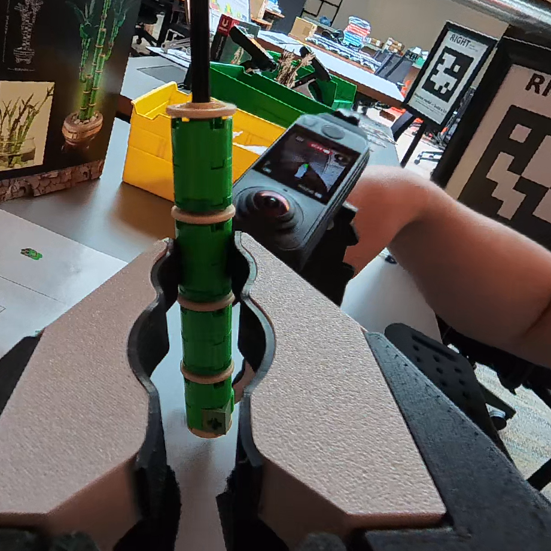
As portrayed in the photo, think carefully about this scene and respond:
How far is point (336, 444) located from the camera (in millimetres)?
74

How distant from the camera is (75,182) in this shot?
542 millimetres

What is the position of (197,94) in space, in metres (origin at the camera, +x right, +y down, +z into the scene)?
(-0.020, -0.044, 0.116)

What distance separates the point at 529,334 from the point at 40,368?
483 millimetres

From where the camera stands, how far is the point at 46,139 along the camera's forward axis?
1.522 ft

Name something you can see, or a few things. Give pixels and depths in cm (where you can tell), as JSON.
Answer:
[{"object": "green bamboo stalk", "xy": [203, 170], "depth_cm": 11.7}, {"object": "green bin", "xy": [262, 90]}, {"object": "thin black rod", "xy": [198, 9], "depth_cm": 10.5}, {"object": "yellow bin", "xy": [150, 145], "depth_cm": 57.7}]

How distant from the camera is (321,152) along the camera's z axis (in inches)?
9.03

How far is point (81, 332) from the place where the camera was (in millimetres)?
91

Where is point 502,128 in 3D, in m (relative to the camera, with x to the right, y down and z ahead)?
(0.295, -0.194, 0.698)

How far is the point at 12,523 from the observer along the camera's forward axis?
0.06 metres

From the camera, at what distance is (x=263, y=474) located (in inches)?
2.75

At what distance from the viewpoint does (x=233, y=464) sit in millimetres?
312
